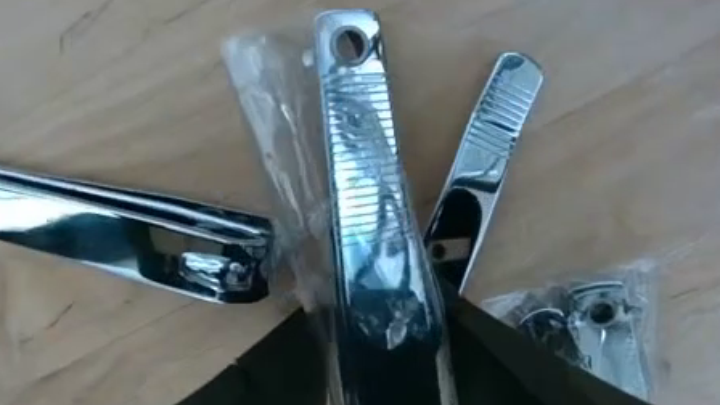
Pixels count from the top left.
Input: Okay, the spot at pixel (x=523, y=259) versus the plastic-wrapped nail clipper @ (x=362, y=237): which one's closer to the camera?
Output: The plastic-wrapped nail clipper @ (x=362, y=237)
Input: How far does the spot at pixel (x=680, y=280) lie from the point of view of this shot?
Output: Approx. 113 mm
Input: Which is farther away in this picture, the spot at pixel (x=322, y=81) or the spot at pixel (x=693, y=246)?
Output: The spot at pixel (x=693, y=246)
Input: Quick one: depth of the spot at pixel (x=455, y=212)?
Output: Approx. 95 mm
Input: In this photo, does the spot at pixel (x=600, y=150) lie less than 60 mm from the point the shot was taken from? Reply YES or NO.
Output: NO
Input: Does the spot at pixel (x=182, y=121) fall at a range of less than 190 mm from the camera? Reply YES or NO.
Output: YES
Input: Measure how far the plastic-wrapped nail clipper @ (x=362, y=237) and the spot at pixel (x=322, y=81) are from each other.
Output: Approx. 26 mm
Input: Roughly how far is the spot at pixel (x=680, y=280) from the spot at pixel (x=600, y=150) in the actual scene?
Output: Approx. 36 mm
